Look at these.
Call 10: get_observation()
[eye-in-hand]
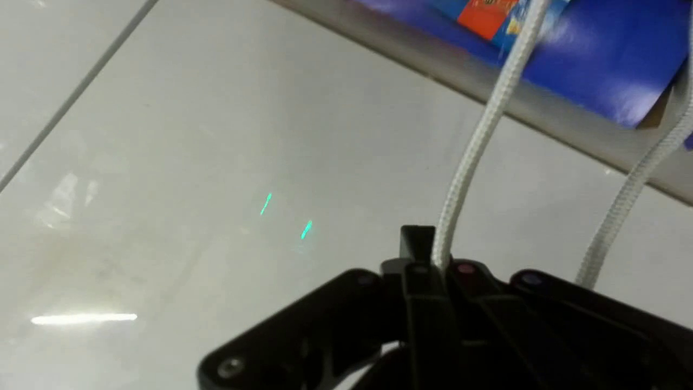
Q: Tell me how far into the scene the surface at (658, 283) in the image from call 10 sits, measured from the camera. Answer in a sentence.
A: The camera is 0.289 meters from the surface at (658, 283) in the image from call 10.
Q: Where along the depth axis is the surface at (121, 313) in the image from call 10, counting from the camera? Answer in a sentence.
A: The depth is 0.266 meters.
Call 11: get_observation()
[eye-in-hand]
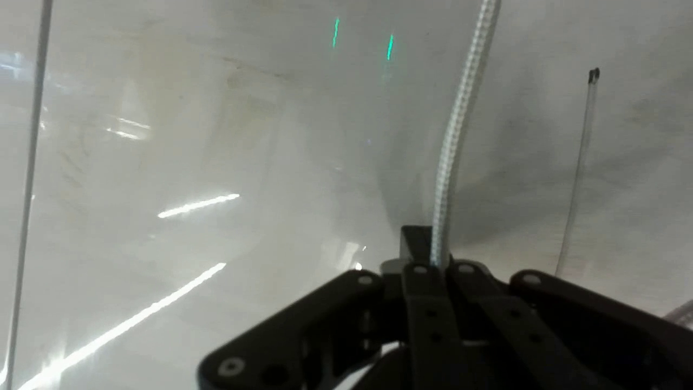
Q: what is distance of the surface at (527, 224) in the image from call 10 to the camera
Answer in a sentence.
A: Its depth is about 0.298 meters.
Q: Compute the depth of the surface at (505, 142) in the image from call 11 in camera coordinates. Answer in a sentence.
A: It's 0.176 meters away.
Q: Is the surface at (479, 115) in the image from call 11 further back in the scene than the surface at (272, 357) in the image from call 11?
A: yes
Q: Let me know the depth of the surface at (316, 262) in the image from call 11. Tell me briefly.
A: Approximately 0.197 meters.
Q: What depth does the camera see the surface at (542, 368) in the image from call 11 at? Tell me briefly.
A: Roughly 0.077 meters.
